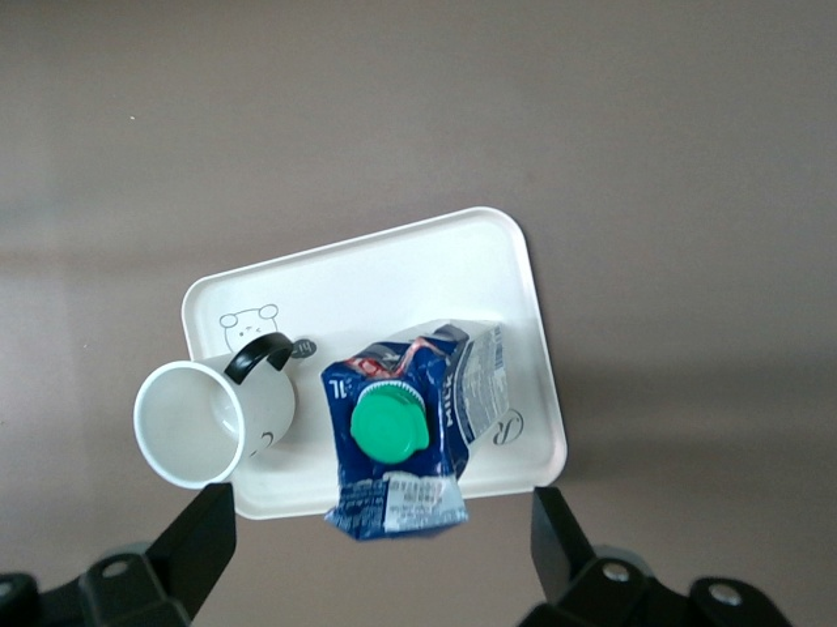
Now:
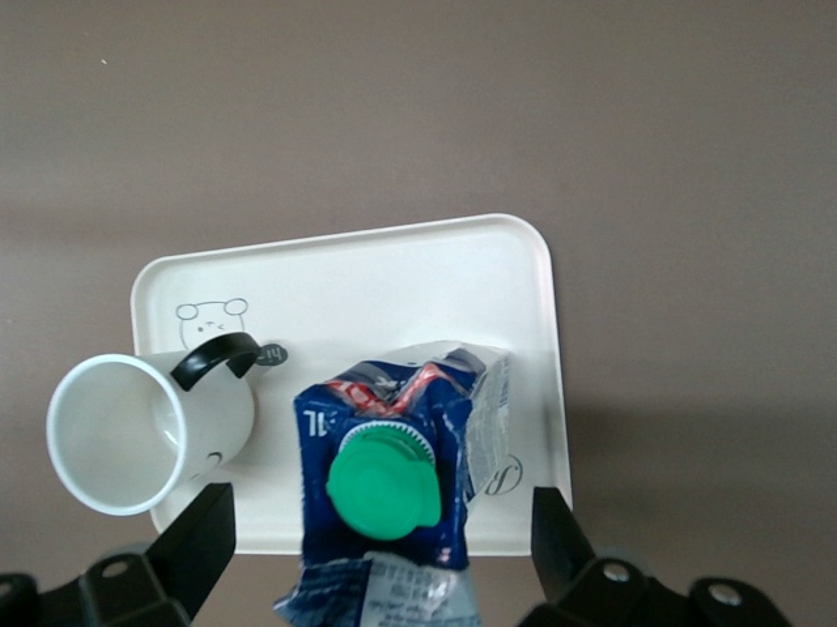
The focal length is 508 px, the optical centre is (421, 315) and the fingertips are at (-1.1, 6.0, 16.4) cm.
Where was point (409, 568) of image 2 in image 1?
[415, 481]
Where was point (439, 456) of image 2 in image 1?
[426, 401]
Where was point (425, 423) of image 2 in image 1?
[414, 379]
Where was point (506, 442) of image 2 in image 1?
[506, 398]
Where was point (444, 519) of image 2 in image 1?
[432, 443]
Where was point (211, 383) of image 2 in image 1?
[257, 377]
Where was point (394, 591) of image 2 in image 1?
[405, 498]
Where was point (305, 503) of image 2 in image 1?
[337, 444]
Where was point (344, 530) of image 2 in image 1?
[366, 460]
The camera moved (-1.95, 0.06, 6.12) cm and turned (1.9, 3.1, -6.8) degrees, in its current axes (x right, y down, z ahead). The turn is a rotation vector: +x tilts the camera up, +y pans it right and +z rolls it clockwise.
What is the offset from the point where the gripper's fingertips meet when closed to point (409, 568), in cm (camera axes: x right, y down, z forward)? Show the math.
Match in image 1: (415, 481)
Lens distortion: small
Without the rotation = (415, 481) rotated by (-1.9, -3.1, 6.8) degrees = (366, 497)
Shift in y = 497 - 568 = -71 px
Pixels from centre = 497 - 315 = 182 px
Depth = (focal length * move down - pixels from centre * move ahead) / shift = (508 * 0.06 - 182 * 6.12) / (-71) = (30.48 - 1113.84) / (-71) = -1083.36 / (-71) = 15.3 cm
Right of the camera = (x - centre x) * depth / focal length = (409 - 421) * 15.3 / 508 = -0.4 cm
Down from the camera = (y - centre y) * depth / focal length = (568 - 315) * 15.3 / 508 = 7.6 cm
From the fingertips = (right, down, depth) - fingertips = (-0.4, 7.6, 15.3) - (-1.1, 6.0, 16.4) = (0.7, 1.6, -1.1) cm
Is that point where the fingertips would close? maybe
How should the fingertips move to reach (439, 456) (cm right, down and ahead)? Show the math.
Match in image 1: (426, 401)
Lens distortion: small
Without the rotation = (426, 401) rotated by (-1.9, -3.1, 6.8) degrees = (387, 417)
Shift in x = 387 - 439 = -52 px
Pixels from centre = 387 - 421 = -34 px
Depth = (focal length * move right - pixels from centre * move ahead) / shift = (508 * (-1.95) - (-34) * 6.12) / (-52) = (-990.6 - (-208.08)) / (-52) = -782.52 / (-52) = 15.0 cm
Right of the camera = (x - centre x) * depth / focal length = (439 - 421) * 15.0 / 508 = 0.5 cm
Down from the camera = (y - centre y) * depth / focal length = (456 - 315) * 15.0 / 508 = 4.2 cm
From the fingertips = (right, down, depth) - fingertips = (0.5, 4.2, 15.0) - (-1.1, 6.0, 16.4) = (1.6, -1.8, -1.4) cm
Is that point where the fingertips would close? no
